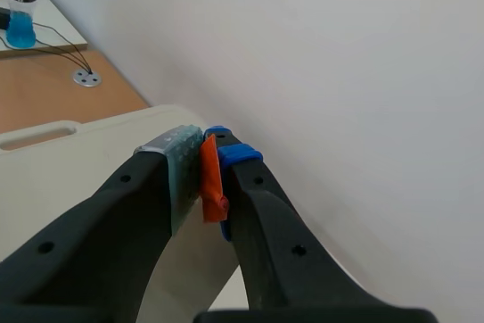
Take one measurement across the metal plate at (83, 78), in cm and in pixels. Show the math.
Physical size ~ 7.2 cm
Opposite edges: (72, 75), (100, 80)
Apparent size = sqrt((100 - 72)**2 + (80 - 75)**2) = 28 px
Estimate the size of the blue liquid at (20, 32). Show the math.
Physical size ~ 9.0 cm
Opposite edges: (20, 12), (20, 47)
Apparent size = 47 - 12 = 35 px
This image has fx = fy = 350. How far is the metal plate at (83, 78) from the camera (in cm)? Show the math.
Depth = focal length * physical size / apparent size = 350 * 7.2 / 28 = 90.0 cm
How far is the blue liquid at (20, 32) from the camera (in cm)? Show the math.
Depth = focal length * physical size / apparent size = 350 * 9.0 / 35 = 90.0 cm
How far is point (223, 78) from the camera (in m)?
0.77
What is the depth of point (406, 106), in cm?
54.3
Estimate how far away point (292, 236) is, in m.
0.07
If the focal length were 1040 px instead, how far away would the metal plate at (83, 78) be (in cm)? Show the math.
Depth = focal length * physical size / apparent size = 1040 * 7.2 / 28 = 267.4 cm
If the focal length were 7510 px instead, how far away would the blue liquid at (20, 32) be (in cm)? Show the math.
Depth = focal length * physical size / apparent size = 7510 * 9.0 / 35 = 1931.1 cm
